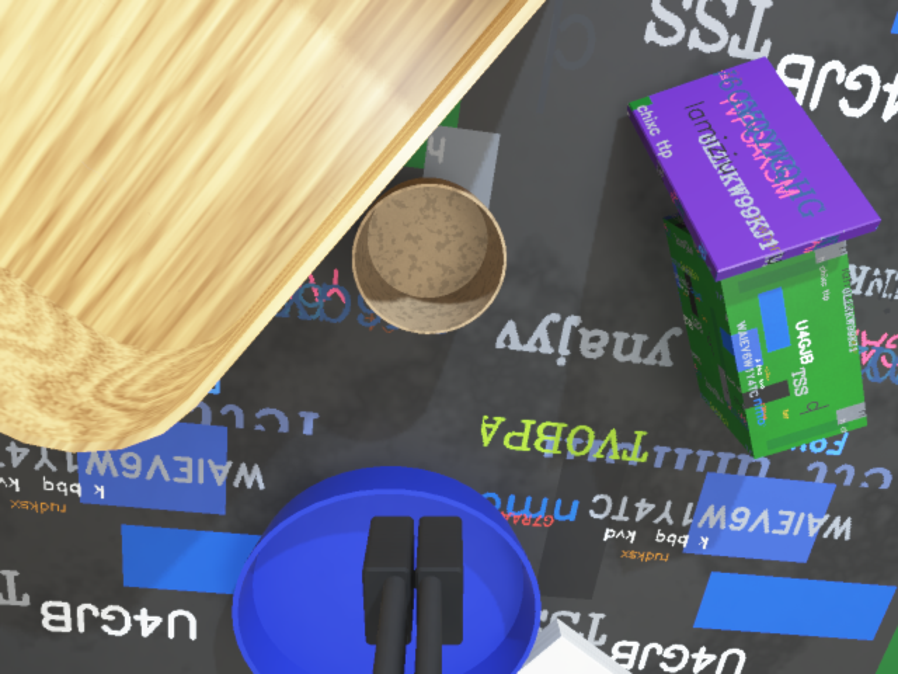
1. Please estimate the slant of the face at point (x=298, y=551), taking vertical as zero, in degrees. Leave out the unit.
90
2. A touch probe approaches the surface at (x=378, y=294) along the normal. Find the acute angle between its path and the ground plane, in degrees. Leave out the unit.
5
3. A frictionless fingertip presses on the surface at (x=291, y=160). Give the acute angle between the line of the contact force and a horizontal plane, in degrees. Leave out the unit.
90
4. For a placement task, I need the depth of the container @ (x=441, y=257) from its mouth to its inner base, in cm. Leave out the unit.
3
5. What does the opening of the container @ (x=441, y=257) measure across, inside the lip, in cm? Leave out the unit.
5
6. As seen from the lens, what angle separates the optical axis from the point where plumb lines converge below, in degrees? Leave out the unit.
22
